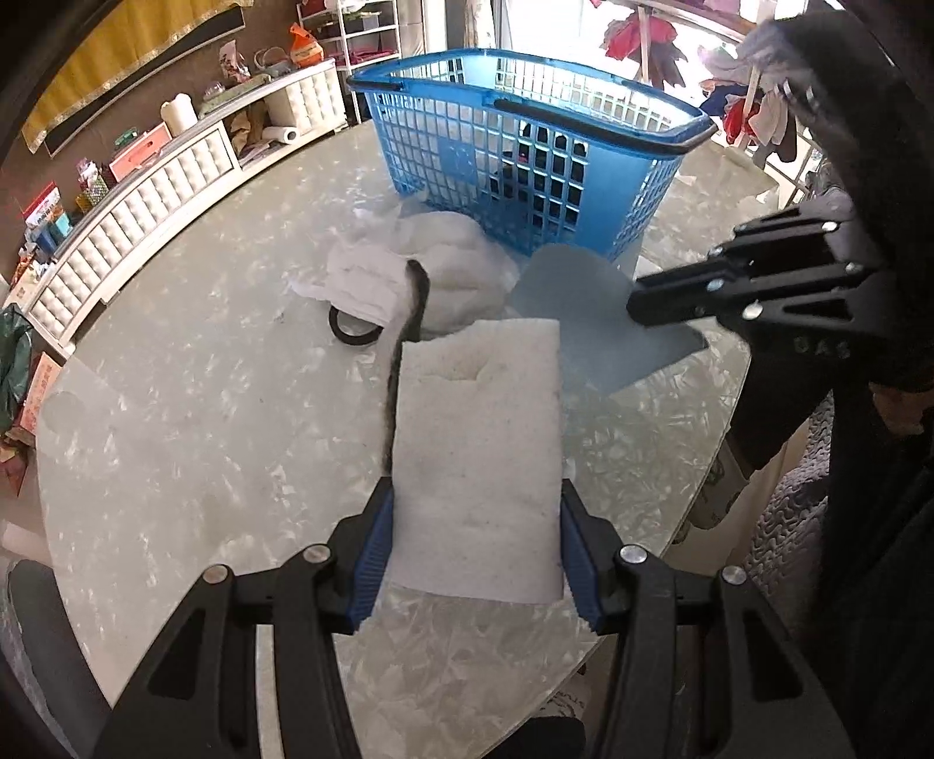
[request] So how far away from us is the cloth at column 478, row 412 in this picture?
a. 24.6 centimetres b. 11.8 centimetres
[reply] b
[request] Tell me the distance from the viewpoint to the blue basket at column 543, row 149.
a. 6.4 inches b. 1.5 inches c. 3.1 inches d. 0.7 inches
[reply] a
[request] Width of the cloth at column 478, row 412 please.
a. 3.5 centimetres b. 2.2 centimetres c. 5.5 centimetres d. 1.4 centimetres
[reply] c
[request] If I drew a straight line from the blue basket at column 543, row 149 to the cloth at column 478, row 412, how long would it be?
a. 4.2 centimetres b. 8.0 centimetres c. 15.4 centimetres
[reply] c
